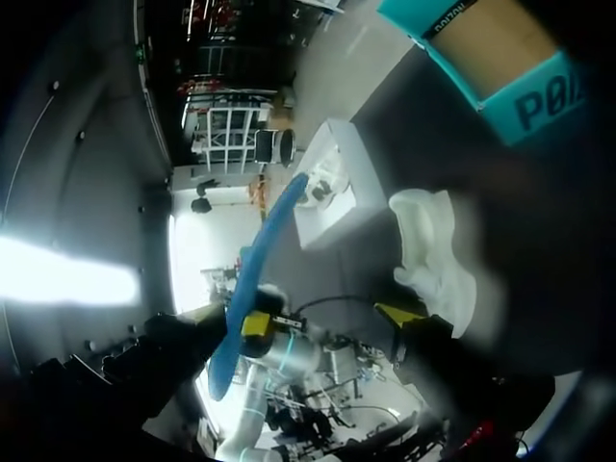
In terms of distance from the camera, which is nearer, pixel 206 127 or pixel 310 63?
pixel 310 63

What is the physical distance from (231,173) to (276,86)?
2540mm

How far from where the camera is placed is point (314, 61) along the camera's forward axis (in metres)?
2.10

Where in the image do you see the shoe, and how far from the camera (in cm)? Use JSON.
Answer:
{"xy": [438, 252], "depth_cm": 25.8}

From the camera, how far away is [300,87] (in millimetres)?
2614

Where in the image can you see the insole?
(262,252)

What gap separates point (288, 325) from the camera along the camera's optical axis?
27.3 centimetres

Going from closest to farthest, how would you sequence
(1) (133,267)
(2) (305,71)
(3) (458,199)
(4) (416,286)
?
(4) (416,286)
(3) (458,199)
(2) (305,71)
(1) (133,267)

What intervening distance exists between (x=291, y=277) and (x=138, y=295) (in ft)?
13.83

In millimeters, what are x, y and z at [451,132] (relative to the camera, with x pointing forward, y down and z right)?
(266, -188, 279)

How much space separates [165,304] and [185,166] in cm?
357.6

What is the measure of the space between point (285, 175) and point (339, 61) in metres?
2.18

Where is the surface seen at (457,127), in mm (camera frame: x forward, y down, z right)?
(251, -193, 284)

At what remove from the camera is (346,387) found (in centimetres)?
211.6

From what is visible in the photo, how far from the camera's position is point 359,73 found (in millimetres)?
1420

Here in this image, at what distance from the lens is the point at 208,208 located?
444.1 cm

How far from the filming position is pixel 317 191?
0.66 m

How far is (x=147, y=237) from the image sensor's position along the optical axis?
390.3 cm

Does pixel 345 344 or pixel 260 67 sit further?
pixel 260 67

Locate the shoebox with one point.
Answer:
(486, 49)
